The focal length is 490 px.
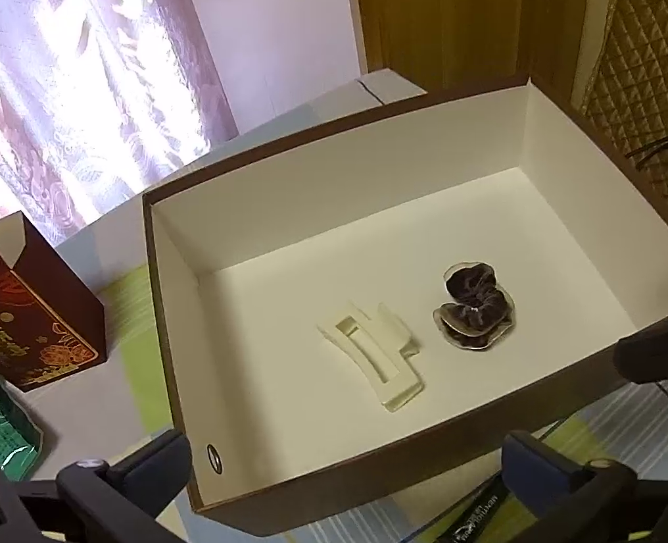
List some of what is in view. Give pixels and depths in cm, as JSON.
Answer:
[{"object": "cream hair clip", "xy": [373, 353], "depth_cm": 35.3}, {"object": "curtain", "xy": [28, 61], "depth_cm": 101.7}]

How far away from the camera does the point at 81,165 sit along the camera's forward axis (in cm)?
132.4

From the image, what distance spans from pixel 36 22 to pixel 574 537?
4.505 ft

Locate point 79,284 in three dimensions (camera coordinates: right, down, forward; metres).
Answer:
(-0.234, 0.008, 0.411)

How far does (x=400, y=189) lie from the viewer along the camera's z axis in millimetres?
446

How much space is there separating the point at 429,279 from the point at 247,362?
0.167m

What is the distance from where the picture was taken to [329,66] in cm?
71.1

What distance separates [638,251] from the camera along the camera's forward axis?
0.325 meters

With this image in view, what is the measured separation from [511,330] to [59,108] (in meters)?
1.305

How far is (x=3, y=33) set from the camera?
3.028 ft

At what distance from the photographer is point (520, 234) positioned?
0.425 metres

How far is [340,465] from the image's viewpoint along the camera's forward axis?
0.710 ft

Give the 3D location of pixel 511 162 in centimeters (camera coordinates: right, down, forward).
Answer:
(17.6, -11.2, 46.4)

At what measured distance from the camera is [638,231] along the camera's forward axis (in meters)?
0.318

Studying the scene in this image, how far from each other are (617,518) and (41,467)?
0.445m

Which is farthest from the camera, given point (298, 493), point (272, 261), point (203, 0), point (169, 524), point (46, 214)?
point (46, 214)

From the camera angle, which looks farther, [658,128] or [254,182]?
[658,128]

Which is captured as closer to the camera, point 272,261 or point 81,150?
point 272,261
